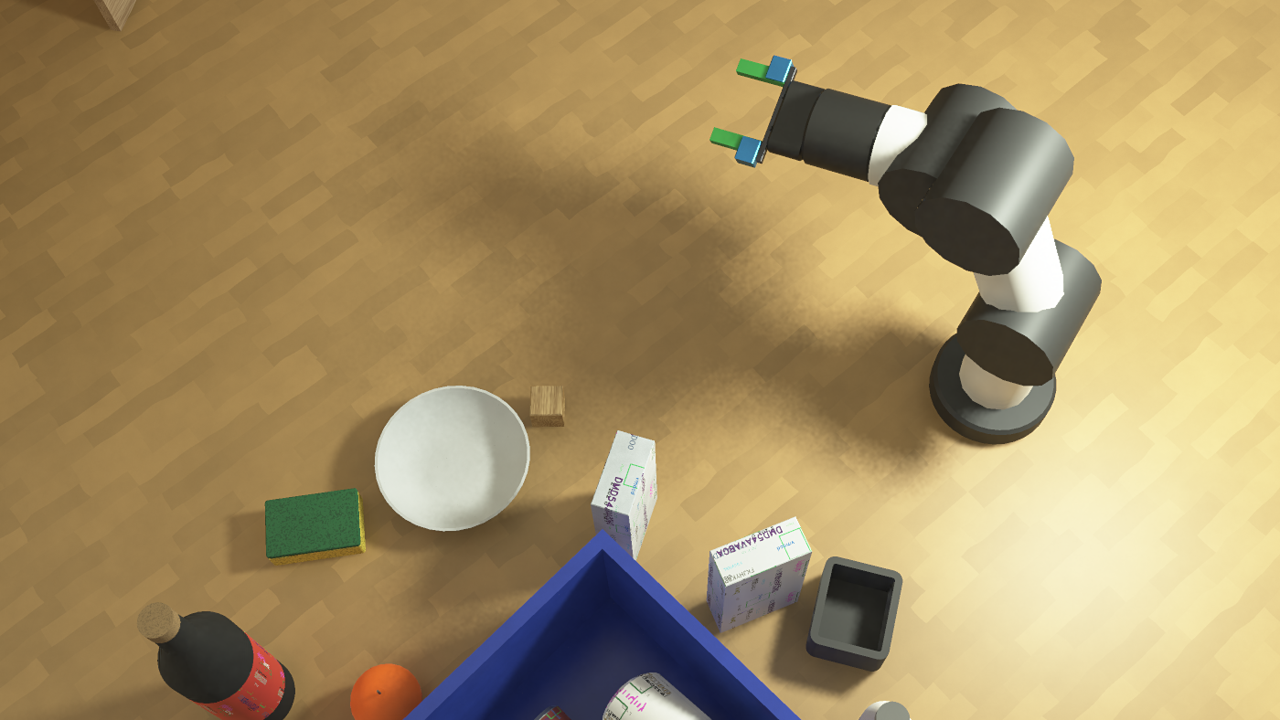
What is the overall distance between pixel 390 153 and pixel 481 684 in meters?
0.702

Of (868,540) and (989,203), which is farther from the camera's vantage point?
(868,540)

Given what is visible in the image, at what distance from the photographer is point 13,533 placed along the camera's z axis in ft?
4.820

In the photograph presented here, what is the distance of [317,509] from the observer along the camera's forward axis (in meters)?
1.438

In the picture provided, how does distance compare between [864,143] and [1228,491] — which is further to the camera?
[1228,491]

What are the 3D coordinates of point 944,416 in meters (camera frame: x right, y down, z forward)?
(0.332, 0.061, 1.484)

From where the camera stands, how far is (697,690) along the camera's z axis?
1375 millimetres

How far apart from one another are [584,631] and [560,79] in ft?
2.309

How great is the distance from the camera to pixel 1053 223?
5.248 feet

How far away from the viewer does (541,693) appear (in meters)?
1.378

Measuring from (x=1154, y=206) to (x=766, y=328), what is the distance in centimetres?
48.8

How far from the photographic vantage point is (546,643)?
134.8 centimetres

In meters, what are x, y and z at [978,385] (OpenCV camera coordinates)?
(0.357, 0.026, 1.434)

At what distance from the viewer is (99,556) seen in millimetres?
1455

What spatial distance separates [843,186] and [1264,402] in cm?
52.7

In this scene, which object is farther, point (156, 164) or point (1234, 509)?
point (156, 164)

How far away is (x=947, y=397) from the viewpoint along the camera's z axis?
147.0 centimetres
